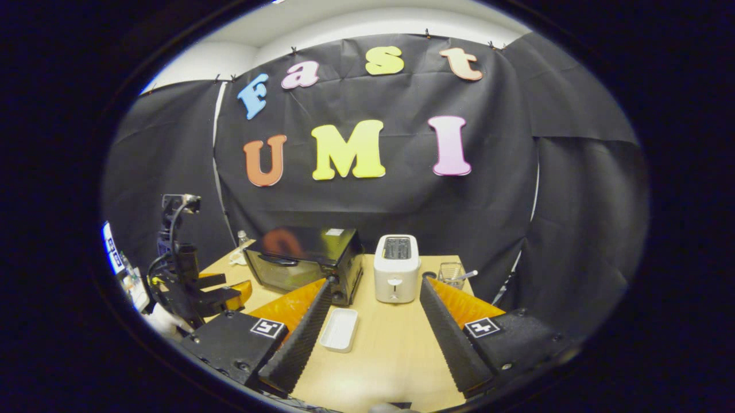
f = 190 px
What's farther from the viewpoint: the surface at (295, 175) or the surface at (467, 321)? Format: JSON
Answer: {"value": "surface at (295, 175)"}
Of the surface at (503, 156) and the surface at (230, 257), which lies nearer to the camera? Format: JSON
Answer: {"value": "surface at (503, 156)"}
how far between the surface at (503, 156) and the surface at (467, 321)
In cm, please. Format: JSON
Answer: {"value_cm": 82.8}
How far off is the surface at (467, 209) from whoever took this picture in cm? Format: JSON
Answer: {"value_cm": 71.8}
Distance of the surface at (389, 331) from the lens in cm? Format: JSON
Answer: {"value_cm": 36.1}
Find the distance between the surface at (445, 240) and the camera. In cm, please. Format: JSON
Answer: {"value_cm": 77.6}
